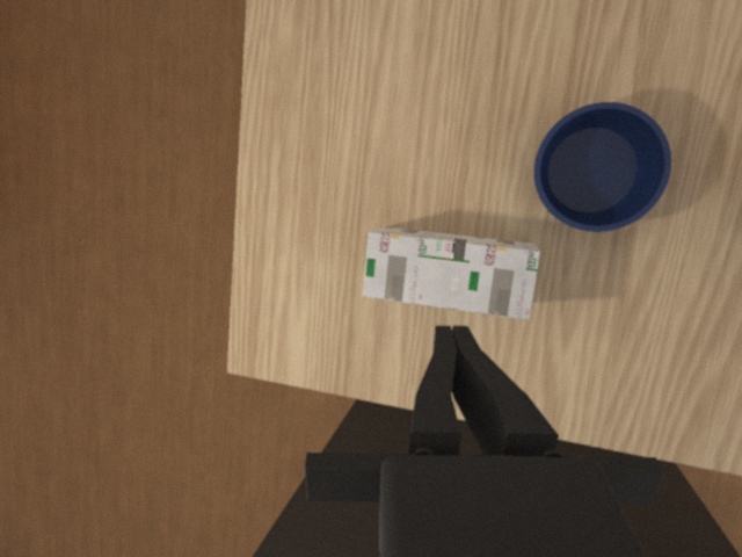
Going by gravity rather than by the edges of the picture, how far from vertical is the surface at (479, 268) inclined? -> About 90°.
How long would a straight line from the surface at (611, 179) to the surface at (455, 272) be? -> About 16.9 cm.
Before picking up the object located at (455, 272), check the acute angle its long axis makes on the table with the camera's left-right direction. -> About 5°.
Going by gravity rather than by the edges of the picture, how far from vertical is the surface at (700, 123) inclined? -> About 90°.
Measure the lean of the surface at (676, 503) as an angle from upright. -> About 0°.
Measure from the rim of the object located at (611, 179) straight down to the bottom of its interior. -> About 3.9 cm.
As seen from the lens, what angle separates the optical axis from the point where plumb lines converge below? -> About 16°.
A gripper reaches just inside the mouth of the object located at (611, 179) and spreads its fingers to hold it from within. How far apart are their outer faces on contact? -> About 9.6 cm.
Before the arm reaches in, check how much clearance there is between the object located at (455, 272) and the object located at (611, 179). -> About 2.9 cm.
